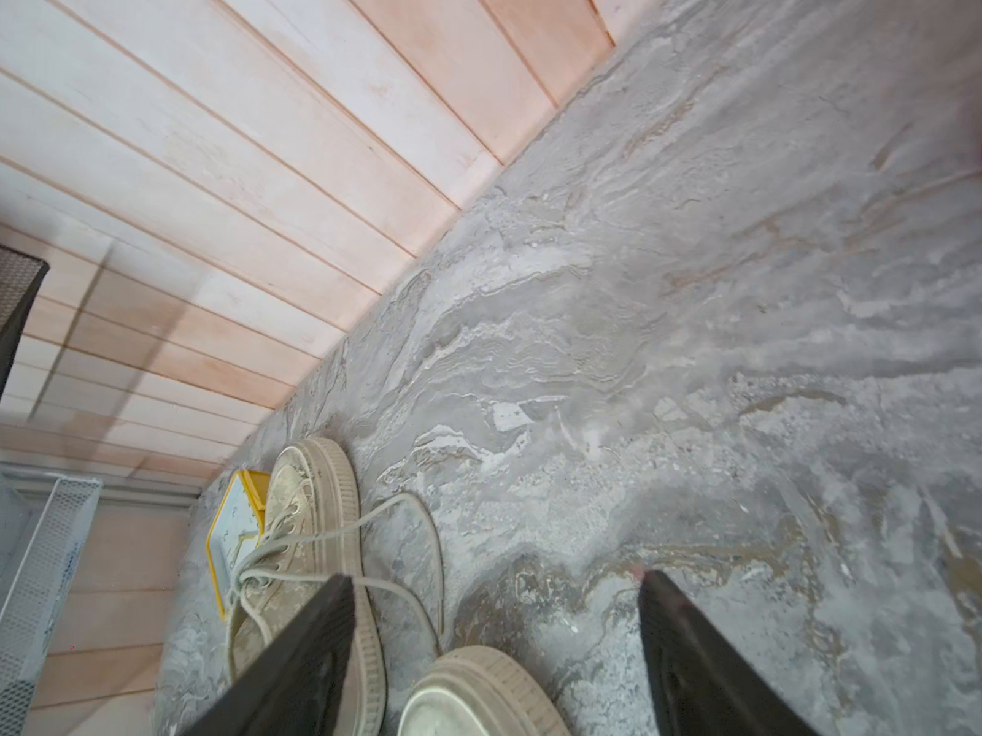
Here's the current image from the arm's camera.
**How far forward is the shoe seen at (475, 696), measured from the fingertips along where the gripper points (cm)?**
Close to 4.5 cm.

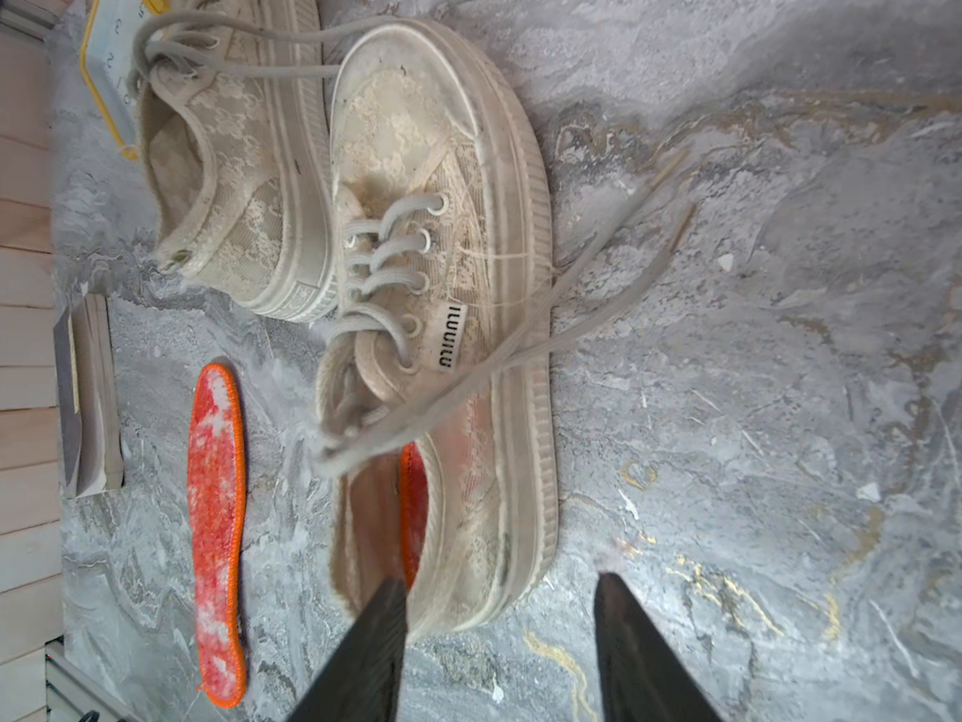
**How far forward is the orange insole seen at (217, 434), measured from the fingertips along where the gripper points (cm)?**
Close to 20.7 cm.

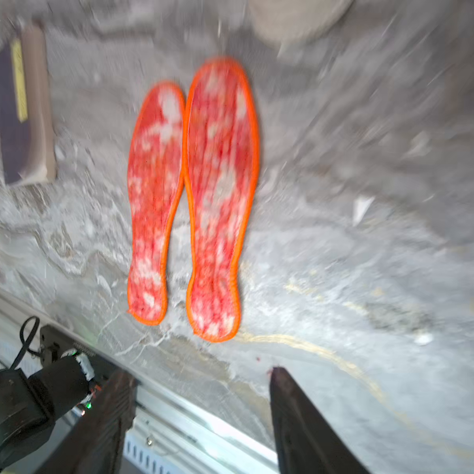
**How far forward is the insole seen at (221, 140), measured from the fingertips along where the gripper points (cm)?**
Close to 19.1 cm.

